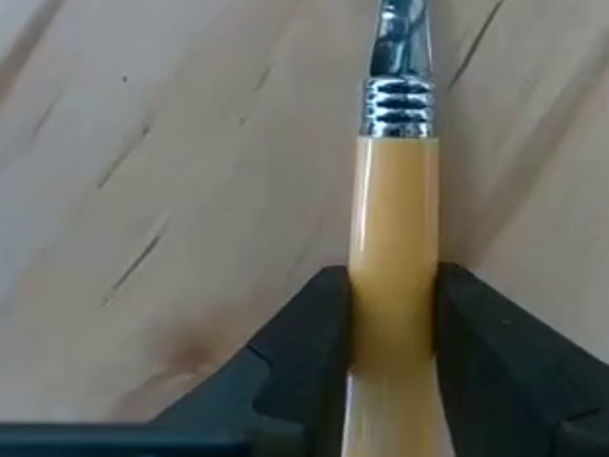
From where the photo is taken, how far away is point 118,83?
10.2cm

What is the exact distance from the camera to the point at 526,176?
0.104 metres

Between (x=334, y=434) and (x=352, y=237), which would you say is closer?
(x=334, y=434)

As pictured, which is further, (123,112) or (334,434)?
(123,112)

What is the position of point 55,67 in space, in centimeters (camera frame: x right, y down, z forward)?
(-4.0, -2.6, 10.1)

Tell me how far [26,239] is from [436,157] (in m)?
0.068

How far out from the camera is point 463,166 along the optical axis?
103 mm

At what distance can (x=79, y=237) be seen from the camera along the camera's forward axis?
10.6 centimetres

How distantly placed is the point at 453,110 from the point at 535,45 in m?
0.017

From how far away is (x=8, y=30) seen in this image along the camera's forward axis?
0.329 feet

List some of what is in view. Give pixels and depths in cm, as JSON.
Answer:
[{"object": "spoon", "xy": [395, 124], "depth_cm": 9.6}]

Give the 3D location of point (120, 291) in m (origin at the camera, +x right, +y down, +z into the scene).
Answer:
(-0.031, 0.010, 0.108)

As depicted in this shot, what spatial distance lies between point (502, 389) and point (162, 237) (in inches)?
2.36

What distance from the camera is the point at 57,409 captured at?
0.112m

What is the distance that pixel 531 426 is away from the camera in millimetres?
64

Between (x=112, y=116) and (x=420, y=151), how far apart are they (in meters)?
0.050

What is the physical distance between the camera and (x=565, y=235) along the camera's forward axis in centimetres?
10.5
